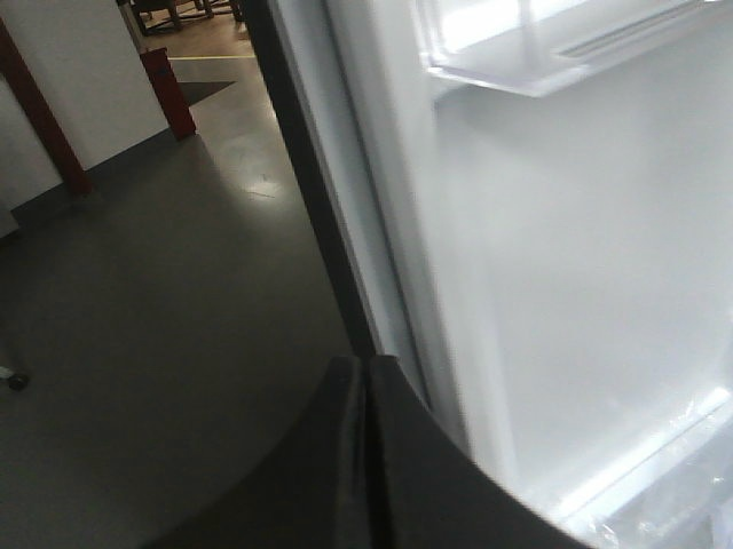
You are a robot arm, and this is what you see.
Distance of the point at [550, 276] from the lens? Reply in plain English.
It's 355 millimeters away.

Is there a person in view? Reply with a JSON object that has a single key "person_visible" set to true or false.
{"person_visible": false}

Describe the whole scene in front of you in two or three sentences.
On the right is the brightly lit, white interior of what looks like an open refrigerator, with a shelf near the top and a clear surface near the bottom. To the left is a dim room with a smooth dark floor, a white wall and dark reddish upright pieces, with some furniture in the far background. Your dark gripper reaches in from the bottom edge, and the view is tilted.

The spot at [424, 223] or the spot at [278, 320], farther from camera? Reply in plain English.
The spot at [278, 320], by depth.

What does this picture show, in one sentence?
It shows a tilted view past your dark gripper of a bright white interior, apparently an open refrigerator, beside a dim room with a smooth dark floor.

